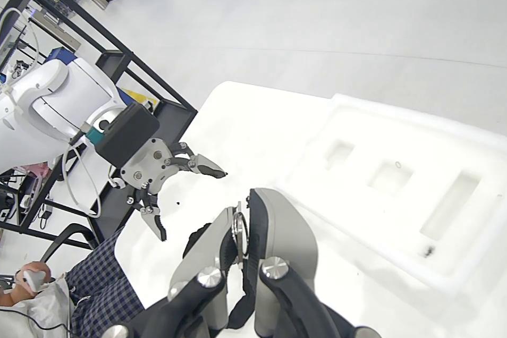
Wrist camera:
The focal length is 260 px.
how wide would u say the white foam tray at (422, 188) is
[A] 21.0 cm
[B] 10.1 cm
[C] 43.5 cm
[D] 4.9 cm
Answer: A
